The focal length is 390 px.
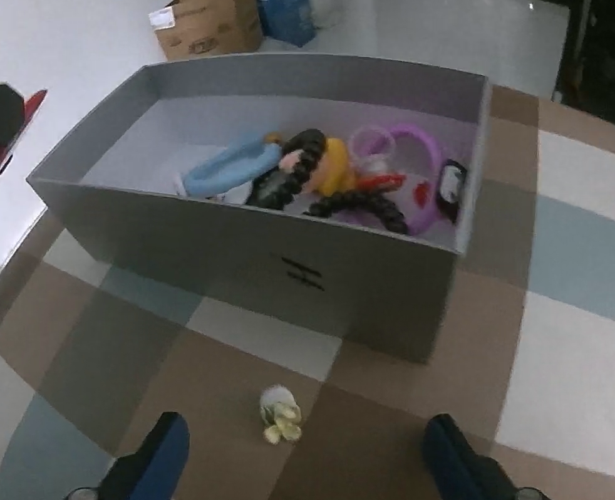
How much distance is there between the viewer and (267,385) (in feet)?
0.44

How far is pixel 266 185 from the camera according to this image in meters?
0.18

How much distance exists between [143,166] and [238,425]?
16.1cm

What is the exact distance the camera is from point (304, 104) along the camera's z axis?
0.18m

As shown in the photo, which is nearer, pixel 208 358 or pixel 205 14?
pixel 208 358

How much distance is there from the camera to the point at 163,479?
7.8 cm

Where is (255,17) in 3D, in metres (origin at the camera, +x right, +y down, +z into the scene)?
(-0.153, -0.711, 1.009)

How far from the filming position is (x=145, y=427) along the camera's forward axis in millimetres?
129

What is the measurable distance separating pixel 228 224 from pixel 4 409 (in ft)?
0.54

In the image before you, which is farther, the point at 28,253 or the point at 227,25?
the point at 227,25

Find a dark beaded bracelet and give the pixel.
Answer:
(361,201)

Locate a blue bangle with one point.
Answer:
[230,166]

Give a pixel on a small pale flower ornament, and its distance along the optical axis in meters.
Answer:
[281,415], 0.118 meters

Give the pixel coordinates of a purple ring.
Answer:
[418, 150]

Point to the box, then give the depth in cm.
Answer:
[236,250], 11.8 cm

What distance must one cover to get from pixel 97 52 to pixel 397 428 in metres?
1.16

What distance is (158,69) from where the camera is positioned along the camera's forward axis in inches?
7.60

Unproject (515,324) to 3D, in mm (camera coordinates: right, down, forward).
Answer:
(80, 26, 131)

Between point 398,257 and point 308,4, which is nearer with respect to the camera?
point 398,257

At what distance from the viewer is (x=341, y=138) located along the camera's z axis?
18.6cm

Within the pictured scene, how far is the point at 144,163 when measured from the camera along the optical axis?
0.701 ft

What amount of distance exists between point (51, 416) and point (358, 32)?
1540 mm
